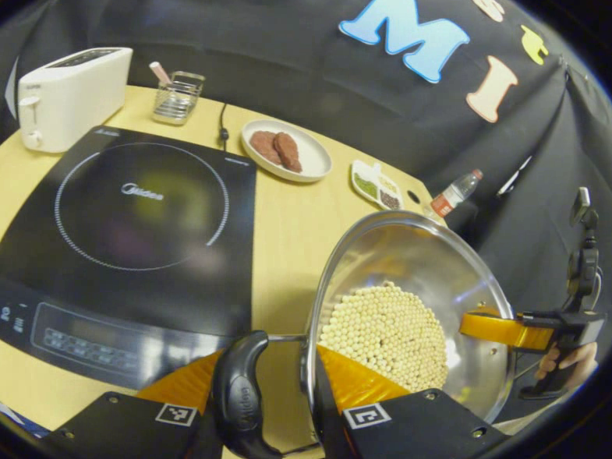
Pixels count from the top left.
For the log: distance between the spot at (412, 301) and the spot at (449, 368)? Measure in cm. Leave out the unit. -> 10.9
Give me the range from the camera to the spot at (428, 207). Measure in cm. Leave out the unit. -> 73.1
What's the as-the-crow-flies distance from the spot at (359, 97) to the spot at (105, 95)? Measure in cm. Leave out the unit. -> 65.9
